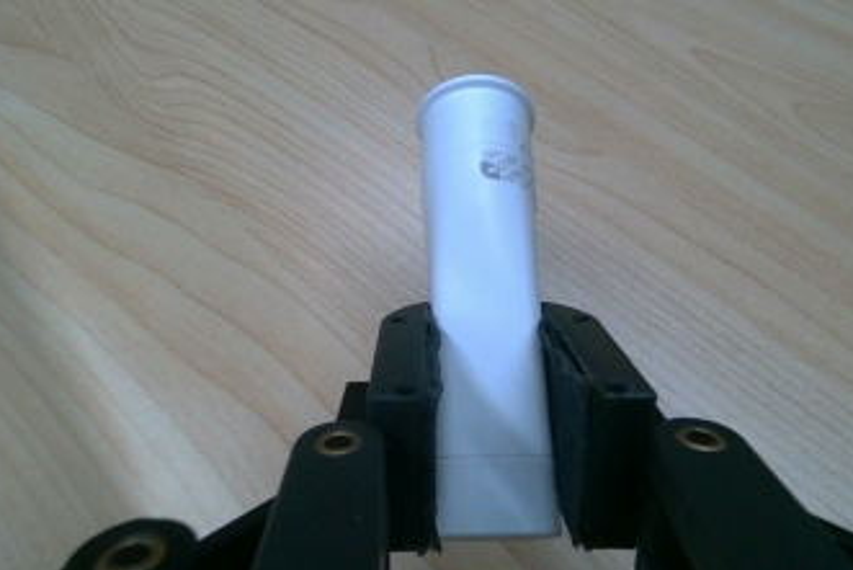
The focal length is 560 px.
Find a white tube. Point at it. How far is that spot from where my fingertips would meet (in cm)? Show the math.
Where the fingertips would meet: at (481, 342), depth ≈ 11.2 cm
White tube: at (496, 483), depth ≈ 8.6 cm
Ahead = object depth - fingertip depth = 8.6 - 11.2 = -2.6 cm
Right of the fingertips ≈ 0.0 cm
Down from the fingertips ≈ 2.0 cm
Total distance = √(ahead² + right² + down²) = √((-2.6)² + 0.0² + 2.0²) = 3.3 cm
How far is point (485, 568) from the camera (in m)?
0.122
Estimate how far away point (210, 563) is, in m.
0.060
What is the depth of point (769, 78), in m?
0.189
